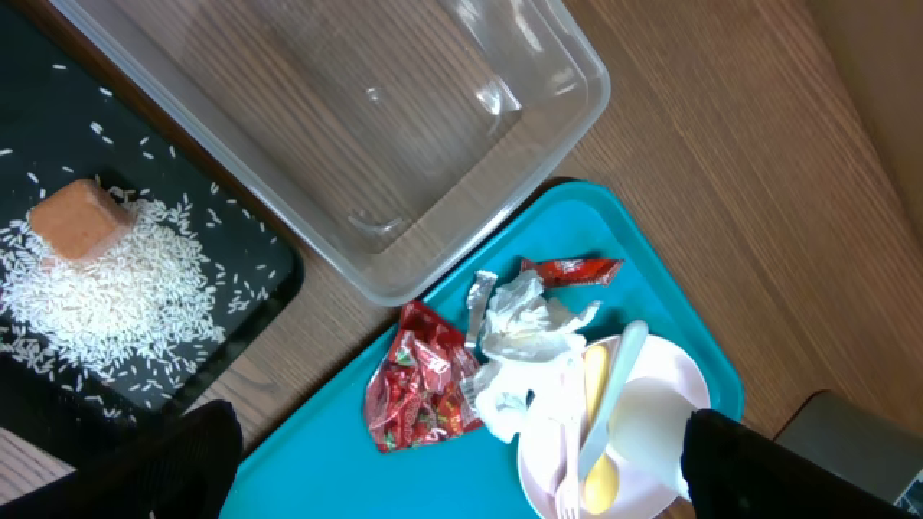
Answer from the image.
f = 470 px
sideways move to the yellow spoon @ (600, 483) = right 5 inches
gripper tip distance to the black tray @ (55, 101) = 13 inches
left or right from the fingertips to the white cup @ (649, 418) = right
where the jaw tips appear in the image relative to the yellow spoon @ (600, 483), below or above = above
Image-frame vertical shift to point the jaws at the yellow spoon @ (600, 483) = down
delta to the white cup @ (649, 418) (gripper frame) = right 6 inches, then down 8 inches, then forward 8 inches
